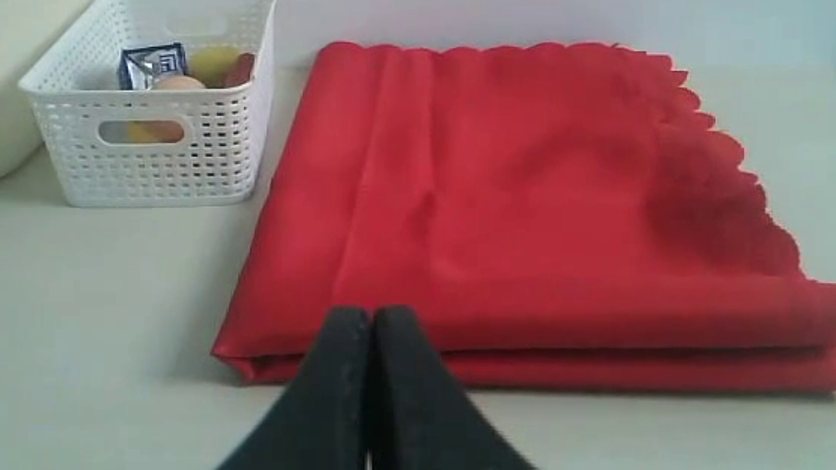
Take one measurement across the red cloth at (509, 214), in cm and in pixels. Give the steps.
Physical size ≈ 29.9 cm
Opposite edges: (263, 209), (776, 221)
Apparent size = √((776 - 263)² + (221 - 209)²) = 513 px
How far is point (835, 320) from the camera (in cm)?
34.7
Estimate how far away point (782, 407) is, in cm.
35.5
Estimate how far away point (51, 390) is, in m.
0.36
